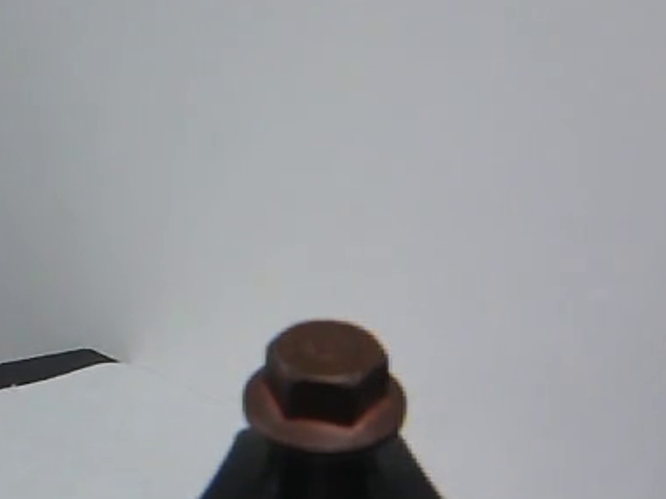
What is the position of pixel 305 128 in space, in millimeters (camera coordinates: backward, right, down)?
(-767, -24, -108)

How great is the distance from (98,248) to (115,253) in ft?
0.078

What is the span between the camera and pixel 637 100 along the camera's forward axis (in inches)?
25.00

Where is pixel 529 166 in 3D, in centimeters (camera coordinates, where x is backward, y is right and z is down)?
(-67.9, 15.3, -6.5)

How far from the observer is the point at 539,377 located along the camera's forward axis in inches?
27.55

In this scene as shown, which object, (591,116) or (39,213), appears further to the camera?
(39,213)

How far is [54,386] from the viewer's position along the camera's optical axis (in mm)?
796

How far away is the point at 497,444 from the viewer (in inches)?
28.49

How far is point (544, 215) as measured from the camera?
0.679 metres

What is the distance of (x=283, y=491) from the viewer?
101 mm

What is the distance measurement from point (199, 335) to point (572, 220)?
0.381m

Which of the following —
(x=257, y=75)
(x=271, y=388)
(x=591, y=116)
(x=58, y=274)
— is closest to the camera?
(x=271, y=388)

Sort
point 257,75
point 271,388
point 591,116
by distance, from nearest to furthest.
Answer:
1. point 271,388
2. point 591,116
3. point 257,75

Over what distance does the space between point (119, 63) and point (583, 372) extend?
525 mm

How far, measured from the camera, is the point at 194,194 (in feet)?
2.735

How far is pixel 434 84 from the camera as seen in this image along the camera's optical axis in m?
0.704

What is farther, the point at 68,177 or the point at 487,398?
the point at 68,177

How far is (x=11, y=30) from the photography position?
91.8cm

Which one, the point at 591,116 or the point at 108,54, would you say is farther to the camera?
the point at 108,54

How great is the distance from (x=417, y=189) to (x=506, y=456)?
0.771ft

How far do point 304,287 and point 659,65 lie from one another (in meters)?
0.348

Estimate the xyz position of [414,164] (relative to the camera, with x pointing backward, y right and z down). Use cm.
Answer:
(-72.4, 6.8, -7.1)
